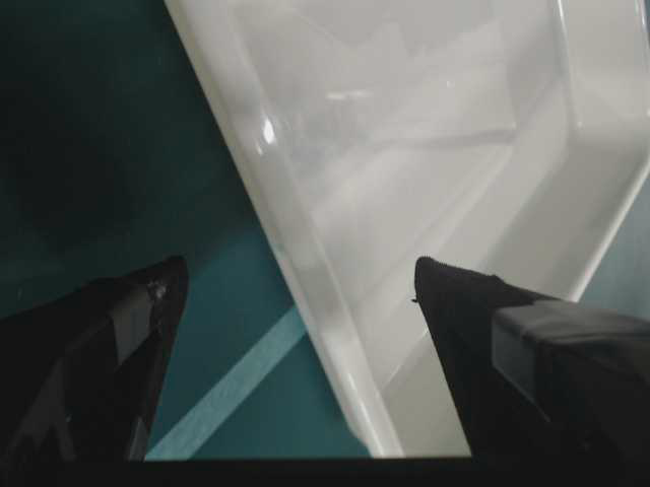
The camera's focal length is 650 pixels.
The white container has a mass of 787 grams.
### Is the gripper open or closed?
Open

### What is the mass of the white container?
The white container has a mass of 787 grams.

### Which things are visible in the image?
White container, teal surface, lighter stripe, gripper fingers

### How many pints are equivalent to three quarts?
Six pints

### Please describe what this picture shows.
A glossy white tray-like container rests on a dark teal surface with a lighter stripe, viewed between two dark gripper fingers.

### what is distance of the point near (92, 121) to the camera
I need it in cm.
15.7

